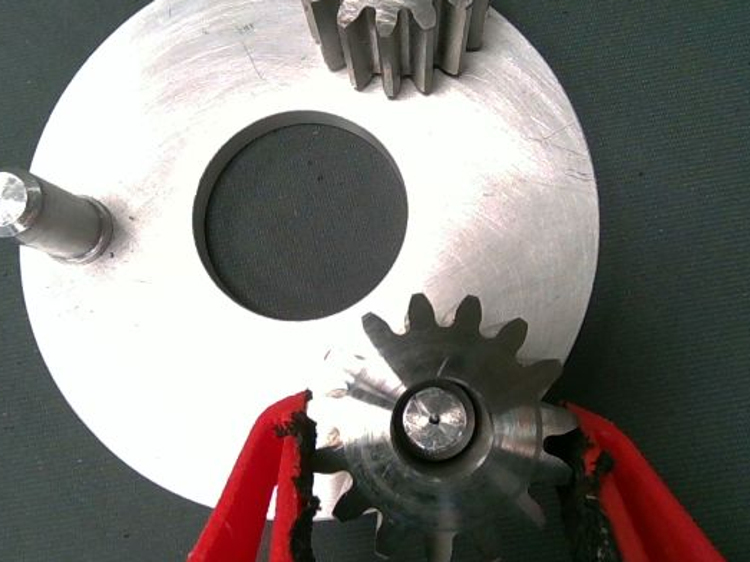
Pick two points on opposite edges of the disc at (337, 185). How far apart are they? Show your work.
True size: about 13.4 cm
Opposite edges: (28, 314), (562, 93)
Apparent size = sqrt((562 - 28)^2 + (314 - 93)^2) = 578 px
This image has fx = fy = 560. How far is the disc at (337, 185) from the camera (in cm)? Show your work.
Distance from the camera = focal length * true size / apparent size = 560 * 13.4 / 578 = 13.0 cm
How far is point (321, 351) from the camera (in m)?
0.12
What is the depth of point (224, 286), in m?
0.13
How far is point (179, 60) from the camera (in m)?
0.13
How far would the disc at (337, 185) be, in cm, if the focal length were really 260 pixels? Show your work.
Distance from the camera = focal length * true size / apparent size = 260 * 13.4 / 578 = 6.0 cm
